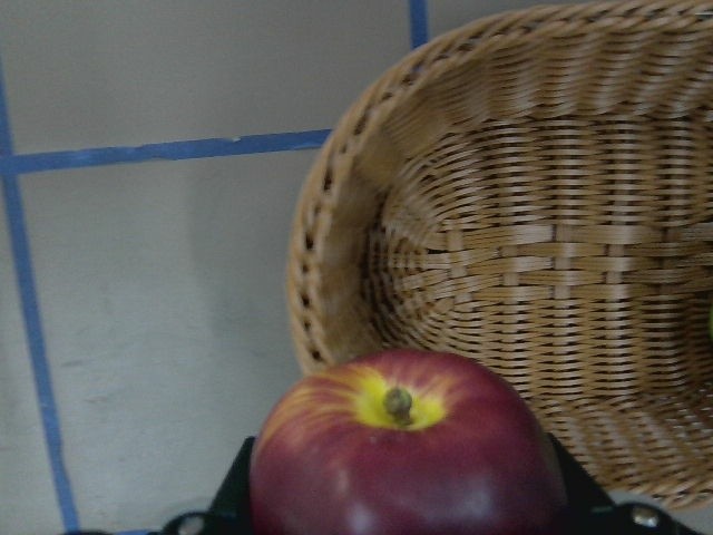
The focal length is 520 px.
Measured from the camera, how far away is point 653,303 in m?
0.308

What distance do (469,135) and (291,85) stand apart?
0.337 ft

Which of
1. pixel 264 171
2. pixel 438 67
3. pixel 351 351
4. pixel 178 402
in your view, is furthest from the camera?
pixel 178 402

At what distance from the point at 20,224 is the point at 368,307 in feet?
0.666

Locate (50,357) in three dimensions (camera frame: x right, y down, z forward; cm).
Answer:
(-18.3, 5.3, 30.7)

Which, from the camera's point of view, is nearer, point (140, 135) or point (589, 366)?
point (140, 135)

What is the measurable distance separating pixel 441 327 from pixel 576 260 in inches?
3.42

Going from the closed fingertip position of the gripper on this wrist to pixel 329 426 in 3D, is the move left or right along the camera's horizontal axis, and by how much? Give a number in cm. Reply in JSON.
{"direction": "left", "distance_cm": 1.9}

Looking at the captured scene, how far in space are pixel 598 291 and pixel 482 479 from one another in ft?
0.740

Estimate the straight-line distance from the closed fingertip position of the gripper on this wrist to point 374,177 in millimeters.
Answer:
148

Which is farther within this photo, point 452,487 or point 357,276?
point 357,276

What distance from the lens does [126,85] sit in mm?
284

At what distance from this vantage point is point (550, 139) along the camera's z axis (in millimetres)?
290

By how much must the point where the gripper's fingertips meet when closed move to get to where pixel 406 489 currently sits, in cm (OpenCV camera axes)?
(-0.2, -1.2, -5.3)

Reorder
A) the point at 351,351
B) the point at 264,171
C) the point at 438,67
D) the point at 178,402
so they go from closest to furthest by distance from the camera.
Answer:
1. the point at 438,67
2. the point at 351,351
3. the point at 264,171
4. the point at 178,402

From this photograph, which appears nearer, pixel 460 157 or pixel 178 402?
pixel 460 157

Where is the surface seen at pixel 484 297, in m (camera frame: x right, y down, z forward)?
(0.073, 0.017, 0.301)

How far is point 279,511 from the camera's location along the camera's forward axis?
0.372 feet

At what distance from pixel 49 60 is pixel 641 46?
30.3 cm

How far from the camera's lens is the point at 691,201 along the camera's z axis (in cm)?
29.7

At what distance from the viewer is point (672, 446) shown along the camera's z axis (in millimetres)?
288

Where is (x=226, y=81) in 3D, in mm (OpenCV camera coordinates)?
(-73, -102, 286)

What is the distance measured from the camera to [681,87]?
272 millimetres

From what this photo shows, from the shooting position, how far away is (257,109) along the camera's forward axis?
0.289 metres

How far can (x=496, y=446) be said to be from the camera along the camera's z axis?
0.393 feet

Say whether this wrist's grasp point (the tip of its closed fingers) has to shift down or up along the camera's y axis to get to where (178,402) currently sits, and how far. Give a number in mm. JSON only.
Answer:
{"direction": "down", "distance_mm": 25}
